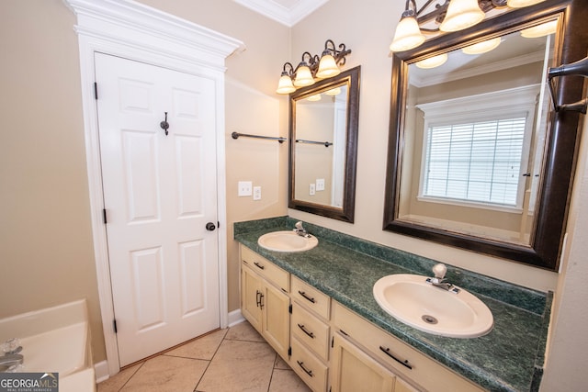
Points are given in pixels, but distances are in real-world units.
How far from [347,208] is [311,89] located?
1.03 m

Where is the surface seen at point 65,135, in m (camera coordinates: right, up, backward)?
(-1.29, 0.34, -1.33)

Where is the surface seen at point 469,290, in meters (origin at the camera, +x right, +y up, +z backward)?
(0.86, -0.46, -1.15)

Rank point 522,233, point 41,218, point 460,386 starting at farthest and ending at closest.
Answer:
point 41,218
point 522,233
point 460,386

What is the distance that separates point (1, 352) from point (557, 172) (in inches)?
105

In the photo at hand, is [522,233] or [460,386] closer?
[460,386]

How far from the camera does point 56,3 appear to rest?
1.26m

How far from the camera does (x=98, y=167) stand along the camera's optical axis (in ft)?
4.66

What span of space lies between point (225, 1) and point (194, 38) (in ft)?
1.52

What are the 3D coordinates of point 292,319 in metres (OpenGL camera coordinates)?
(-0.01, -0.78, -1.48)

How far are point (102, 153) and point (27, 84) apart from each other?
444mm

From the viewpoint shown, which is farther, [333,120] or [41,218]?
[333,120]

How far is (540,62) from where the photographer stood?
960 mm

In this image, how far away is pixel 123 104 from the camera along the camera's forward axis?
4.79 ft

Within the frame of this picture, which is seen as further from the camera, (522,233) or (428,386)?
(522,233)

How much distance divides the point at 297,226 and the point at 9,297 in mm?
1747

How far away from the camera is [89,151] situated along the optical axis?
1.39m

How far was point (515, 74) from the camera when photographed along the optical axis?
40.3 inches

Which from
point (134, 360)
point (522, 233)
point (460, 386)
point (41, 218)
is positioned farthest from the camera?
point (134, 360)

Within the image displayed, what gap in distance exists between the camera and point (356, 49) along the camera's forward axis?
5.26 feet

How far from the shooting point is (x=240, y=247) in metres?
2.03

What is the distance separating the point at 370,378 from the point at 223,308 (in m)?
1.37

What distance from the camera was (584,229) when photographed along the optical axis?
503mm
